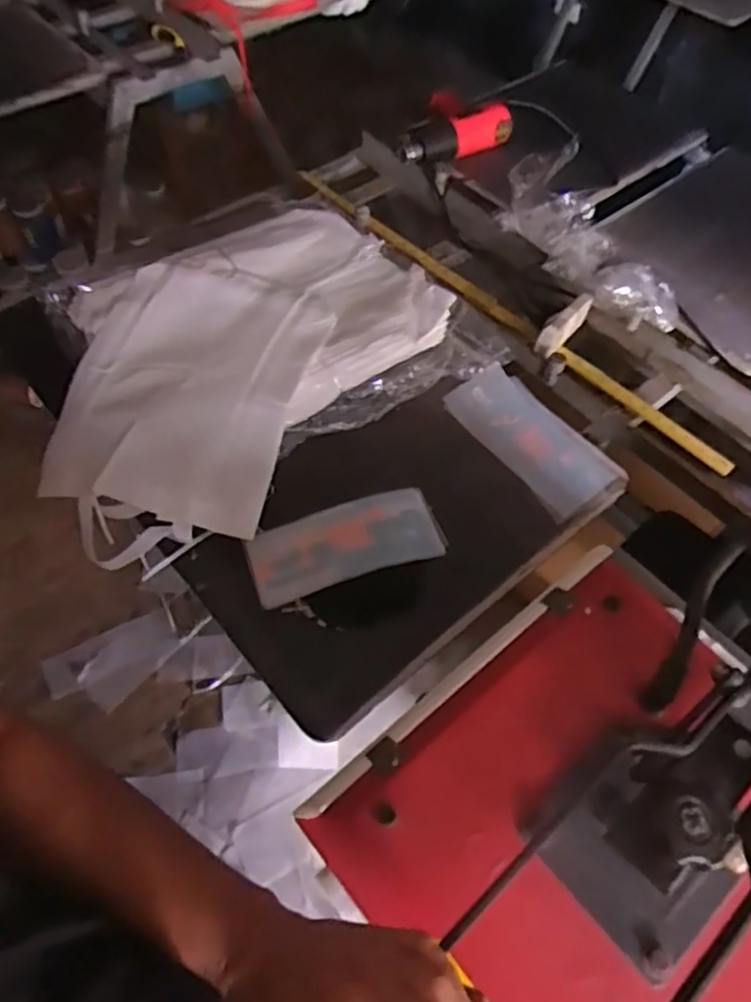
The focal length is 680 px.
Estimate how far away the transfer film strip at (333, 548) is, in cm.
85.4
